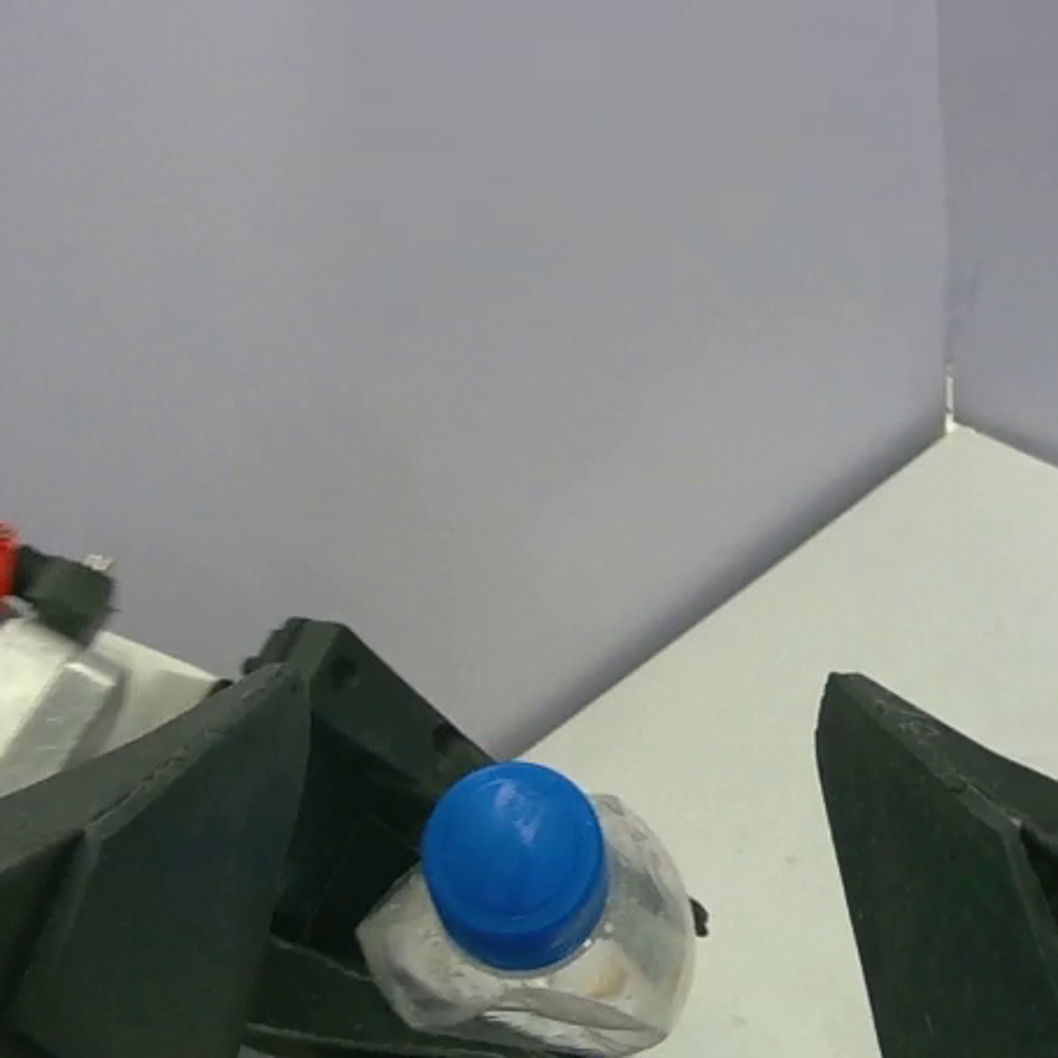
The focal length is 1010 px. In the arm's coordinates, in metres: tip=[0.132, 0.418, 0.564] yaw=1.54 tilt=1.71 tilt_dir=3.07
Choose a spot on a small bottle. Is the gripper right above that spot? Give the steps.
Small bottle: at (526, 940)
Going straight down, the gripper lands: below the picture
Offset right in the picture: about -0.014 m
Offset up in the picture: about -0.021 m, after correcting for the viewing angle (in raw pixels, the point is above the landing spot)
Picture right, in the arm's axes = (cos(yaw), sin(yaw)) = (cos(1.54), sin(1.54)) = (0.031, 1.000)
Picture up, in the arm's axes = (-sin(yaw), cos(yaw)) = (-1.000, 0.031)
Move = offset right * picture right + offset up * picture up = -0.014 * (0.031, 1.000) + (-0.021) * (-1.000, 0.031) = (0.021, -0.015) m
New position = tip + move = (0.132, 0.418) + (0.021, -0.015) = (0.153, 0.403) m
Distance to move = sqrt(0.021^2 + (-0.015)^2) = 0.026 m
Lined up (within 0.02 m)? 0.026 >= 0.02, so no
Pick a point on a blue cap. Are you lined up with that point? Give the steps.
Blue cap: at (515, 847)
Going straight down, the gripper lands: below the picture
Offset right in the picture: about -0.014 m
Offset up in the picture: about -0.012 m, after correcting for the viewing angle (in raw pixels, the point is above the landing spot)
Picture right, in the arm's axes = (cos(yaw), sin(yaw)) = (cos(1.54), sin(1.54)) = (0.031, 1.000)
Picture up, in the arm's axes = (-sin(yaw), cos(yaw)) = (-1.000, 0.031)
Move = offset right * picture right + offset up * picture up = -0.014 * (0.031, 1.000) + (-0.012) * (-1.000, 0.031) = (0.012, -0.014) m
New position = tip + move = (0.132, 0.418) + (0.012, -0.014) = (0.144, 0.404) m
Distance to move = sqrt(0.012^2 + (-0.014)^2) = 0.018 m
Lined up (within 0.02 m)? 0.018 < 0.02, so yes
